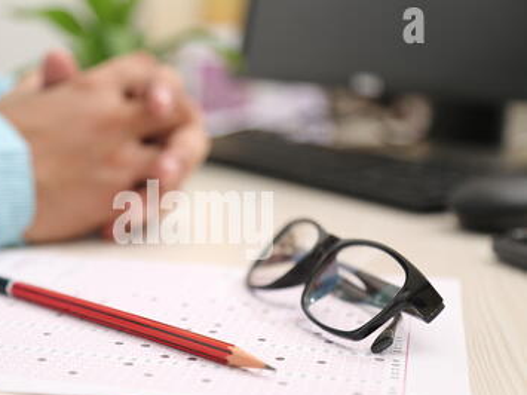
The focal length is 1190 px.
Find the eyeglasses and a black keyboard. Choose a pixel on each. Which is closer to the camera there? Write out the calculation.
Eyeglasses: pixel (346, 282), depth ≈ 75.5 cm
Black keyboard: pixel (348, 170), depth ≈ 108.0 cm
Depths: 75.5 < 108.0
Closer: eyeglasses
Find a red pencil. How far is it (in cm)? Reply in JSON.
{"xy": [125, 321], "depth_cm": 69.6}
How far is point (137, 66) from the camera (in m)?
0.951
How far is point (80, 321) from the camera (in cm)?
71.7
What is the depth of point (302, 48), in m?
1.261
